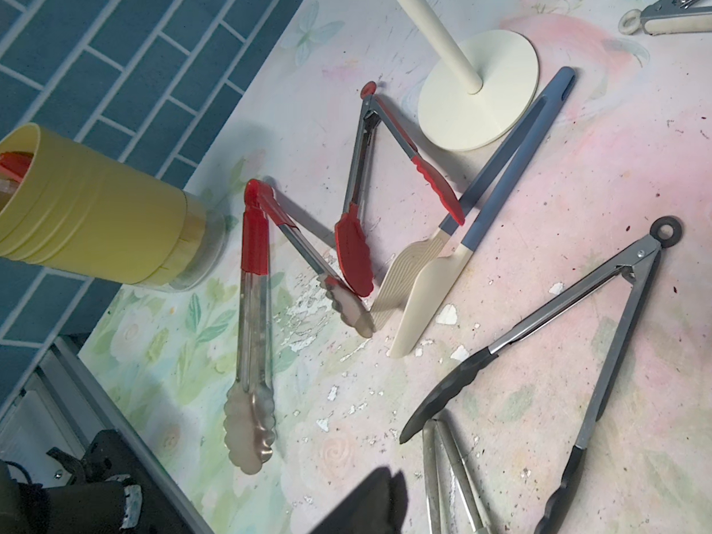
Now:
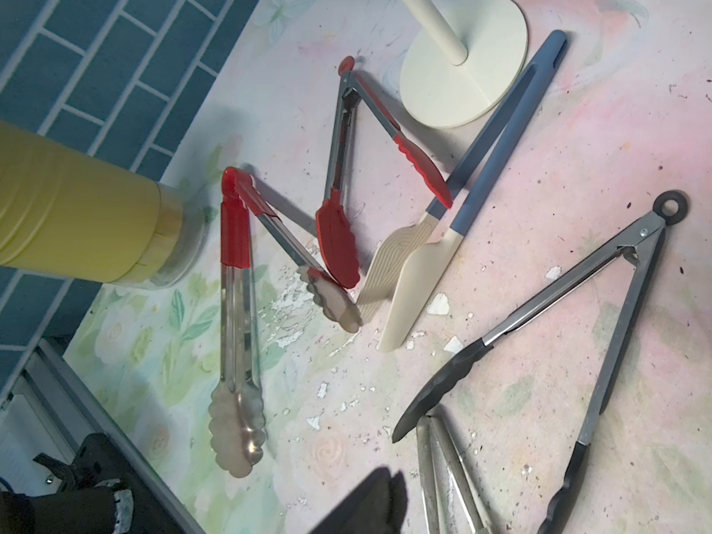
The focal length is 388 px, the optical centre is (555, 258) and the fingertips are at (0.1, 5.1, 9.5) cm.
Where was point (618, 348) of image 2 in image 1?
[615, 360]
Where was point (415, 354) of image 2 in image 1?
[423, 361]
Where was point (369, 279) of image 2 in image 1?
[383, 289]
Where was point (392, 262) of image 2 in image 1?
[406, 273]
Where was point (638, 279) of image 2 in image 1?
[635, 297]
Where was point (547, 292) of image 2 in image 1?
[550, 306]
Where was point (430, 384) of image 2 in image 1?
[438, 389]
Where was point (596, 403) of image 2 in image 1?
[593, 411]
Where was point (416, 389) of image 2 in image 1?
[423, 393]
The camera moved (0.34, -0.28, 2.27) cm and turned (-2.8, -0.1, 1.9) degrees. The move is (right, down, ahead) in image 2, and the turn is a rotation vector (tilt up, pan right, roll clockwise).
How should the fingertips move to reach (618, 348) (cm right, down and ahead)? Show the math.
Match in image 1: (615, 360)
Lens distortion: small, but non-square pixels can throw off triangulation
Depth ≈ 25.3 cm
Right of the camera ≈ 4.1 cm
Down from the camera ≈ 5.4 cm
From the fingertips = (right, down, depth) − fingertips = (4.1, 5.4, 25.3) − (0.1, 5.1, 9.5) = (4.0, 0.3, 15.8) cm
Between the fingers? no
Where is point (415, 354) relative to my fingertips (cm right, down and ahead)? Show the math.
Match in image 1: (423, 361)
Lens distortion: small
Without the rotation = (423, 361) rotated by (2.8, 0.1, -1.9) degrees = (428, 345)
Disparity in x = 428 − 415 = 13 px
Pixels from centre = 428 − 555 = -127 px
Depth = (focal length × move right − pixels from centre × move ahead) / disparity = (388 × 0.34 − (-127) × 2.27) / 13 = (131.92 − (-288.29)) / 13 = 420.21 / 13 = 32.3 cm
Right of the camera ≈ -11.7 cm
Down from the camera ≈ 7.5 cm
From the fingertips = (right, down, depth) − fingertips = (-11.7, 7.5, 32.3) − (0.1, 5.1, 9.5) = (-11.8, 2.4, 22.8) cm
Between the fingers? no
